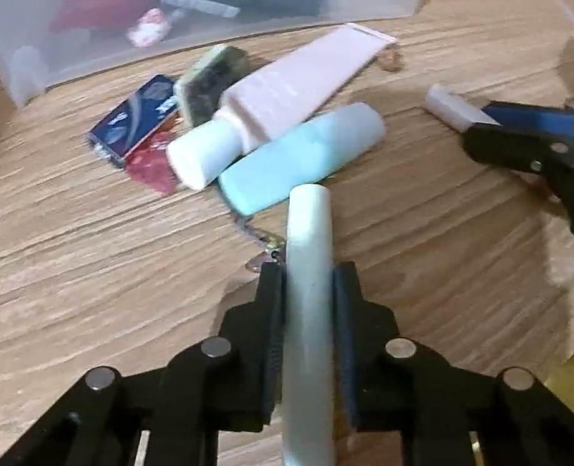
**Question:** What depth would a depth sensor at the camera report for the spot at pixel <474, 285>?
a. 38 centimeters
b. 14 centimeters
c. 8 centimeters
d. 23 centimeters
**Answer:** b.

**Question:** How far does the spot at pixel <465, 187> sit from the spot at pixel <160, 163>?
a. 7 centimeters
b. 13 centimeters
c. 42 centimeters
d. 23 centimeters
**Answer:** b.

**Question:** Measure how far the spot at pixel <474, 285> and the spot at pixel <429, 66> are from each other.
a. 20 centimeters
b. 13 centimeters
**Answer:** b.

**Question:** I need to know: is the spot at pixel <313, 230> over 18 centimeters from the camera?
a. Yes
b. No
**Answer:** b.

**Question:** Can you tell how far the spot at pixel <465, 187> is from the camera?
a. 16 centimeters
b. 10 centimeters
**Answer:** a.

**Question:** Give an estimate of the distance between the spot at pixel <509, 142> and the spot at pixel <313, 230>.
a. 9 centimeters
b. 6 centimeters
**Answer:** a.

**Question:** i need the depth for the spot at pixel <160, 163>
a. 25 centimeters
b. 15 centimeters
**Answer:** b.

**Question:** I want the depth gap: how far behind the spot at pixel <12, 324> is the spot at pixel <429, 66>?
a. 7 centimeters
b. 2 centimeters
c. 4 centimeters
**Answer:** a.

